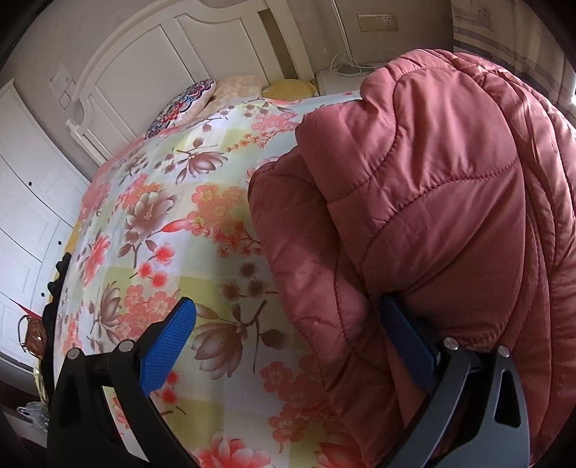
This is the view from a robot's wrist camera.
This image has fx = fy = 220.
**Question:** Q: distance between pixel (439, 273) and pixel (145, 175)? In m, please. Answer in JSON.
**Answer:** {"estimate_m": 0.354}

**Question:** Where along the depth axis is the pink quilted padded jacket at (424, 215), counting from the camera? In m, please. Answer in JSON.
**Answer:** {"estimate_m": 0.083}

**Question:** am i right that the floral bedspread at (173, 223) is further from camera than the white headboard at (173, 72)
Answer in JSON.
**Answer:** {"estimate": false}

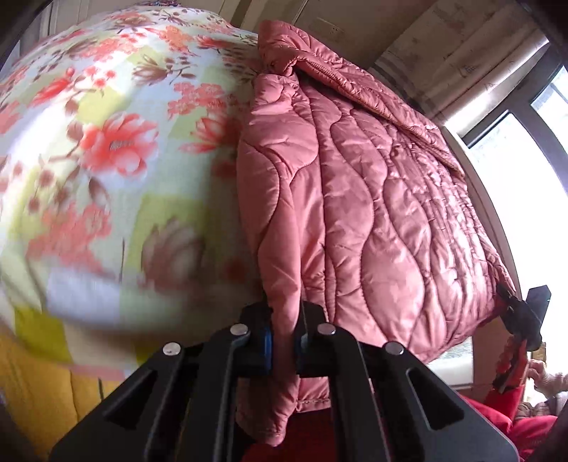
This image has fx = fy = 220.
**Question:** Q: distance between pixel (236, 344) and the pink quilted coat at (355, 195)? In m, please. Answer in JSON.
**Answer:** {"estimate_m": 0.134}

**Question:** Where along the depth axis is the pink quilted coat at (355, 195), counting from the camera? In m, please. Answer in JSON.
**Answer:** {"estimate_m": 0.160}

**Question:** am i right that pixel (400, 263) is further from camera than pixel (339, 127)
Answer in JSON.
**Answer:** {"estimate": false}

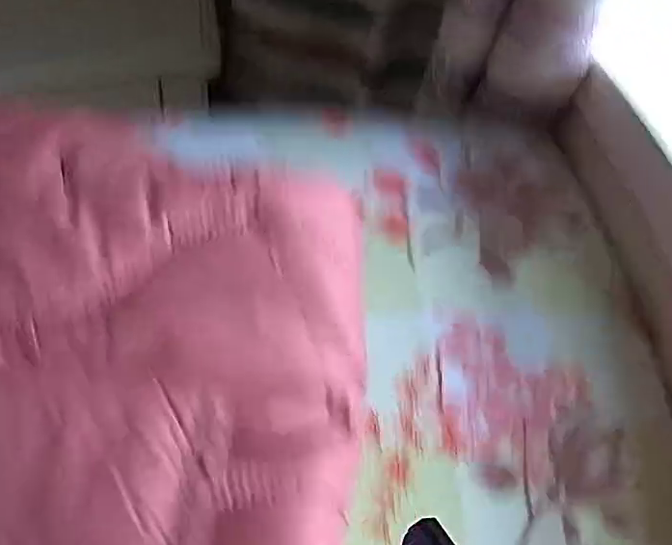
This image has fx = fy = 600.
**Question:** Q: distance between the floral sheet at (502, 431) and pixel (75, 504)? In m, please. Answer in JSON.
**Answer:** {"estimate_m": 0.160}

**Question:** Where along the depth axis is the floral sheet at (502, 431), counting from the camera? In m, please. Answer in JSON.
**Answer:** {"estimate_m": 0.222}

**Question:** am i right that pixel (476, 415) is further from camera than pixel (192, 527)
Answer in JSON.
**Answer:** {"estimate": true}

